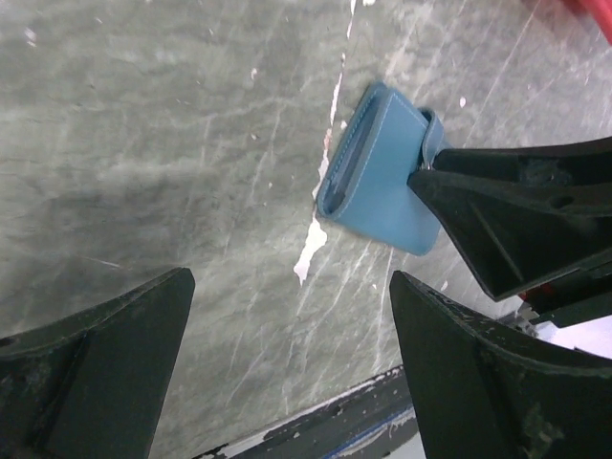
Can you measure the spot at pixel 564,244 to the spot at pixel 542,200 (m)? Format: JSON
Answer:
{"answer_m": 0.024}
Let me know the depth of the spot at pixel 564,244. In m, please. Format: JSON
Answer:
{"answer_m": 0.164}
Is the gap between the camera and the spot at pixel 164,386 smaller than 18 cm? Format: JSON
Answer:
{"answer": true}
